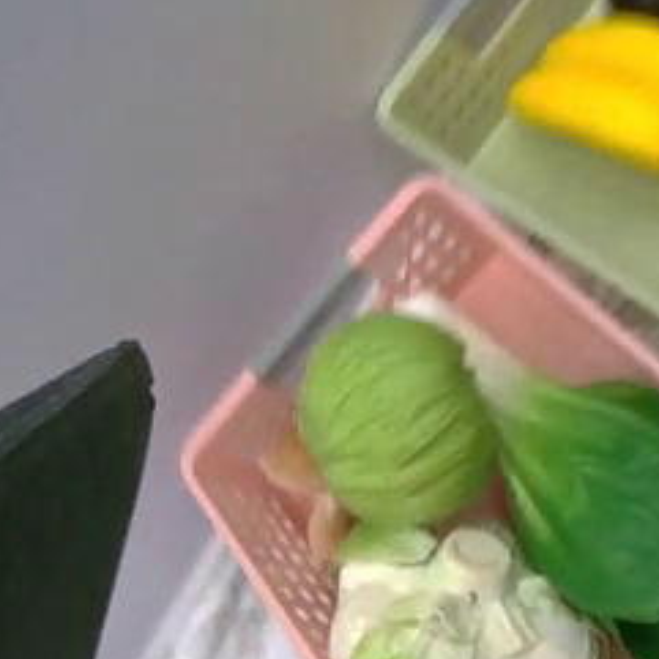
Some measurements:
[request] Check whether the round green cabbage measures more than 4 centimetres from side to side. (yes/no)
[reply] Yes.
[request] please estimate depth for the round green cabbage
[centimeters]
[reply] 46.6
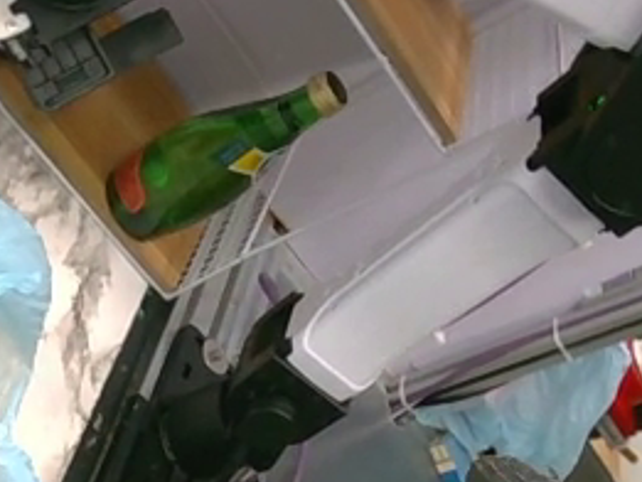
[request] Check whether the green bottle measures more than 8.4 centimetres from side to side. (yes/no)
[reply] No.
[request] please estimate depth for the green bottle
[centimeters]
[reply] 67.6
